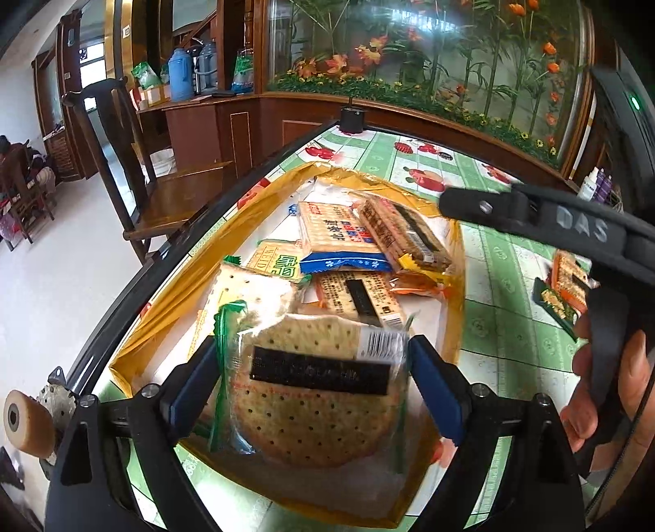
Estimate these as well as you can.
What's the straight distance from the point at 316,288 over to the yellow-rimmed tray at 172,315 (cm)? About 10.5 cm.
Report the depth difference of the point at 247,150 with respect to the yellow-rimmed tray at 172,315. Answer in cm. About 116.7 cm.
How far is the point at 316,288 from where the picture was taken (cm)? About 18.6 cm.
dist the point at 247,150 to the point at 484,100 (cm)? About 135.0 cm.
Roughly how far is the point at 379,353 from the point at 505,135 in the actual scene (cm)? About 144.4 cm.
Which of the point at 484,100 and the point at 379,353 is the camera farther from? The point at 484,100.
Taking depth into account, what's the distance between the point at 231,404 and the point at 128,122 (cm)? About 111.3 cm.
